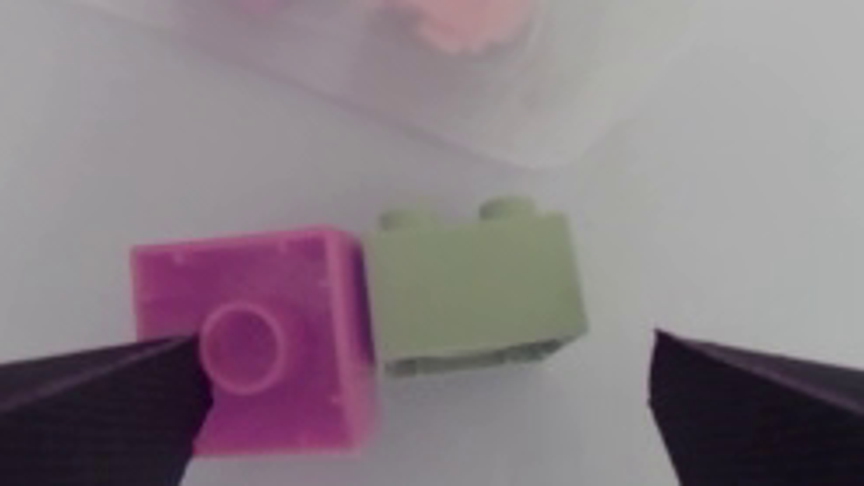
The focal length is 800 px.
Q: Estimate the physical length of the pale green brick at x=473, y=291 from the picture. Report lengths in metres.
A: 0.03 m
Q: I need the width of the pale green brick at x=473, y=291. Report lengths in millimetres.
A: 18 mm
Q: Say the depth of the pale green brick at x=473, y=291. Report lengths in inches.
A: 4 in
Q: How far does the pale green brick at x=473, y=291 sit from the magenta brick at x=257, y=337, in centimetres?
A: 3 cm
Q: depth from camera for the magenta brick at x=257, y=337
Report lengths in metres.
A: 0.10 m
